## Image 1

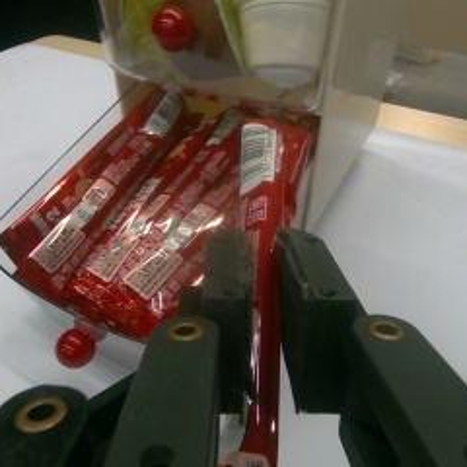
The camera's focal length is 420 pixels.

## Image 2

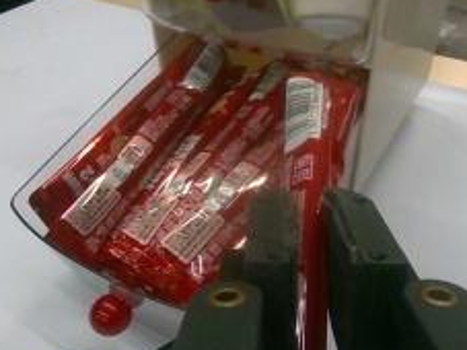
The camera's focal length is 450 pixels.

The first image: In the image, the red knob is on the left.
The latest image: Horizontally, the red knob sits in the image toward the left.
